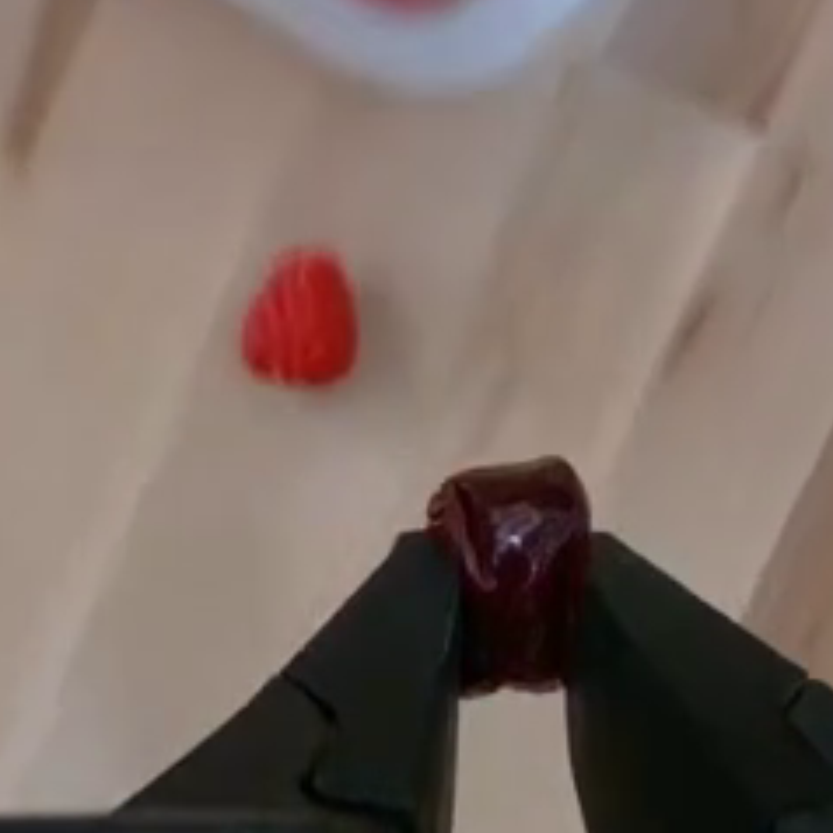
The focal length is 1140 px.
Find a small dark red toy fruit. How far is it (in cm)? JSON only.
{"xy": [509, 526], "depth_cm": 10.3}
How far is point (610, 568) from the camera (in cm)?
9.7
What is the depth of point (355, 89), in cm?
22.5
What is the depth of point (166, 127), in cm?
22.0
